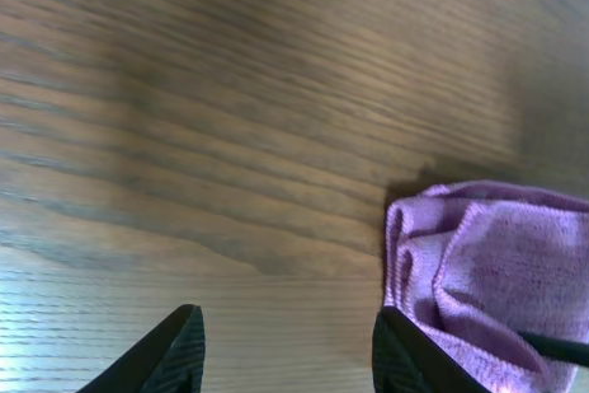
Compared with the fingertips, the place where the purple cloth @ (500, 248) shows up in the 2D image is higher.
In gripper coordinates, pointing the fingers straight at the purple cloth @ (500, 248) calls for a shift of 11 cm right and 5 cm down.
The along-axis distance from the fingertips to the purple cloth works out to 11 cm.
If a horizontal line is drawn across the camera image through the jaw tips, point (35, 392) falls below it.
